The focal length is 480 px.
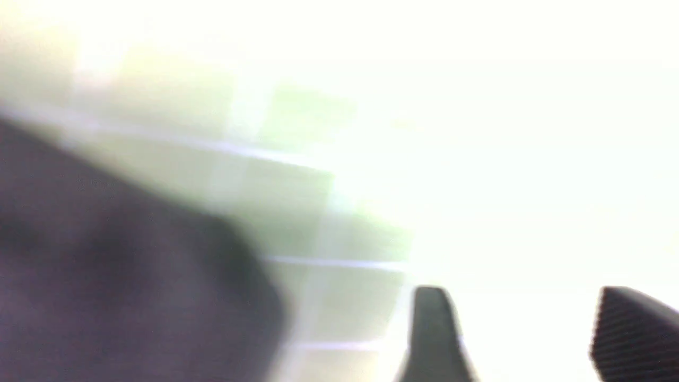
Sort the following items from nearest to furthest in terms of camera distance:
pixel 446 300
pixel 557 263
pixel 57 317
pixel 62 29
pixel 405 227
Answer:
1. pixel 446 300
2. pixel 62 29
3. pixel 57 317
4. pixel 405 227
5. pixel 557 263

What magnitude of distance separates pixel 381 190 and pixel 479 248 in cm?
6.0

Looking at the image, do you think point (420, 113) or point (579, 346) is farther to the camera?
point (579, 346)

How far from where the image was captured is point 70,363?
0.544 ft

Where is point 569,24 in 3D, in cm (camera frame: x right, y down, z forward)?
(8.8, -7.0, 19.2)

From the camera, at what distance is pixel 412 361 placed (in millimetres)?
85

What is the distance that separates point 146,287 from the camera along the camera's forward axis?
16.7 cm

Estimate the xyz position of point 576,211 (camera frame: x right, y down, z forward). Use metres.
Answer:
(0.109, 0.006, 0.231)

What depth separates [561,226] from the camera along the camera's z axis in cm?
23.1

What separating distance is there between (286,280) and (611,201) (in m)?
0.164

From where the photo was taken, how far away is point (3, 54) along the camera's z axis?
0.430 ft

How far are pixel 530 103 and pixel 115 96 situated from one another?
6.10 inches

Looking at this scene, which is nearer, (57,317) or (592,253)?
(57,317)

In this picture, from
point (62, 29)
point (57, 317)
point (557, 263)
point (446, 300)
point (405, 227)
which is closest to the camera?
point (446, 300)

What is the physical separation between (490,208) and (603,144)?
6.3 centimetres

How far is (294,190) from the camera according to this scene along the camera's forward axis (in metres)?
0.175

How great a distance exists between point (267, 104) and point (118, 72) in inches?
1.77

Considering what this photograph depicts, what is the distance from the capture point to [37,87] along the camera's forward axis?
137 millimetres

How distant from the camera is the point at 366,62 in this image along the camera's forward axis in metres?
0.168

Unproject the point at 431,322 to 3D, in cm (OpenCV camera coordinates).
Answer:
(1.6, 2.4, 9.5)

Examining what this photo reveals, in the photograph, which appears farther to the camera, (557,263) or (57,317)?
(557,263)

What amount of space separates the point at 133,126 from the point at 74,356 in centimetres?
8.3

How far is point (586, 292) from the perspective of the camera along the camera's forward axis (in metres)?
0.254
